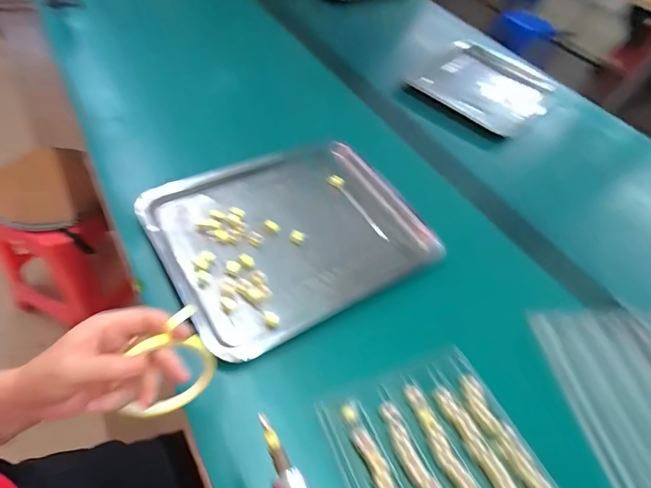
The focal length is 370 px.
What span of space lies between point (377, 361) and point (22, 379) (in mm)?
368

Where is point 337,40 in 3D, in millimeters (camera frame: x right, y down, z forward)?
(34, -688, 1269)

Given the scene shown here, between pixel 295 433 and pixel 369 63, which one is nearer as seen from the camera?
pixel 295 433

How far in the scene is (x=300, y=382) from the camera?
42.5cm

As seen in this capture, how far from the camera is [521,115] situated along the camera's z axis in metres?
0.931

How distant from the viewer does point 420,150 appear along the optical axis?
3.298 ft

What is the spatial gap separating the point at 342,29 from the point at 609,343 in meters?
1.140

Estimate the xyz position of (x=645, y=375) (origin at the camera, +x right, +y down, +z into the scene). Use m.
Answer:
(0.424, 0.177, 0.555)

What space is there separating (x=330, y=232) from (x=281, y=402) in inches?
10.68

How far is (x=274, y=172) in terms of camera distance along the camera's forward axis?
2.012 feet

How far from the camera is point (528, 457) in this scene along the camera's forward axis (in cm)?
43.0

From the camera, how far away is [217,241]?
51.6 centimetres

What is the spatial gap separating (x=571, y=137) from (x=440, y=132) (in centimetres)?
29.3

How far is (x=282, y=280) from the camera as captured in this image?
51.6cm

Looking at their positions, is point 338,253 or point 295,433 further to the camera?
point 338,253

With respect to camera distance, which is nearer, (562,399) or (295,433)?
(295,433)

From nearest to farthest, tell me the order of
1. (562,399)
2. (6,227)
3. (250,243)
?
(250,243) < (562,399) < (6,227)

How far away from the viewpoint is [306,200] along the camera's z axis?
61.1cm

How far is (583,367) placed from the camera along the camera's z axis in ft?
1.837

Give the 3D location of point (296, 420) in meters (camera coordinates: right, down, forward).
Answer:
(-0.034, 0.197, 0.413)

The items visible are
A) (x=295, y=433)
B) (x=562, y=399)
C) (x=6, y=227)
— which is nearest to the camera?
(x=295, y=433)

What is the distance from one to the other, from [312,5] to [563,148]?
32.77 inches

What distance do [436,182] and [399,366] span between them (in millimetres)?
535
